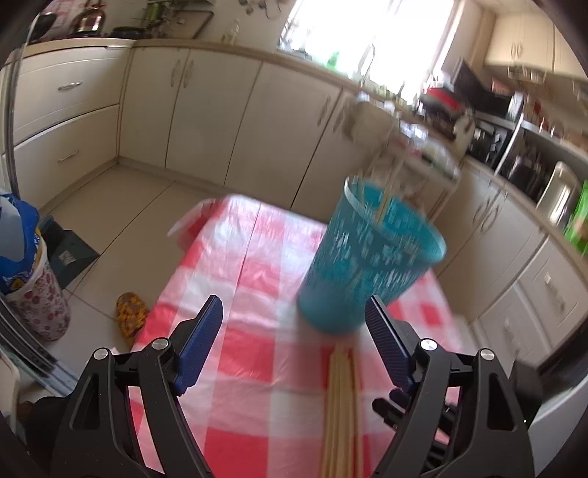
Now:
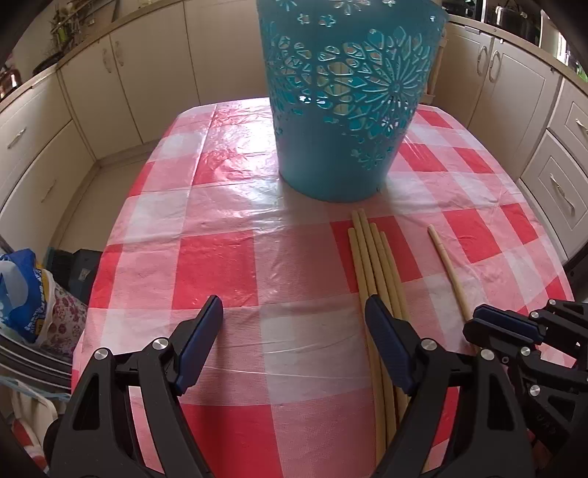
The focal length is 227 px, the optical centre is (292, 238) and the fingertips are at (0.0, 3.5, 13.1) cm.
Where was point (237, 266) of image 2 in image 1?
[262, 358]
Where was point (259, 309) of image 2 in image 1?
[271, 386]
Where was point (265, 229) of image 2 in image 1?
[282, 339]
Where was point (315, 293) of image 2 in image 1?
[303, 384]
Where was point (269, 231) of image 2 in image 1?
[284, 341]
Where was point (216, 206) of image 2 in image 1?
[252, 311]
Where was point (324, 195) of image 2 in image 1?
[322, 328]
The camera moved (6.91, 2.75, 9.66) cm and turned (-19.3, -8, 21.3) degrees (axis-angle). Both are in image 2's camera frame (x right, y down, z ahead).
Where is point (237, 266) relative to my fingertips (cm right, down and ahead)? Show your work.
In image 1: (262, 358)
Lens distortion: large, but it mostly cancels out here
Corrected for the turn = (262, 358) rotated by (19.3, 8, -21.3) degrees = (322, 271)
Parallax in x = 322 − 237 = 85 px
Pixels from centre = 322 − 292 = 30 px
Depth = (focal length × move right − pixels from centre × move ahead) ÷ parallax = (227 × 6.91 − 30 × 9.66) ÷ 85 = (1568.57 − 289.8) ÷ 85 = 1278.77 ÷ 85 = 15.0 cm
Right of the camera = (x − centre x) × depth ÷ focal length = (237 − 292) × 15.0 ÷ 227 = -3.6 cm
Down from the camera = (y − centre y) × depth ÷ focal length = (266 − 238) × 15.0 ÷ 227 = 1.9 cm
Offset = (right, down, depth) − fingertips = (-3.6, 1.9, 15.0) − (0.0, 3.5, 13.1) = (-3.6, -1.6, 1.9) cm
Between the fingers? no
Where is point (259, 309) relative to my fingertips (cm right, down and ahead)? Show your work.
In image 1: (271, 386)
Lens distortion: too large to triangulate
Depth by eye ≈ 12.6 cm
Right of the camera ≈ -1.9 cm
Down from the camera ≈ 4.1 cm
Offset = (right, down, depth) − fingertips = (-1.9, 4.1, 12.6) − (0.0, 3.5, 13.1) = (-1.9, 0.6, -0.5) cm
Between the fingers? yes
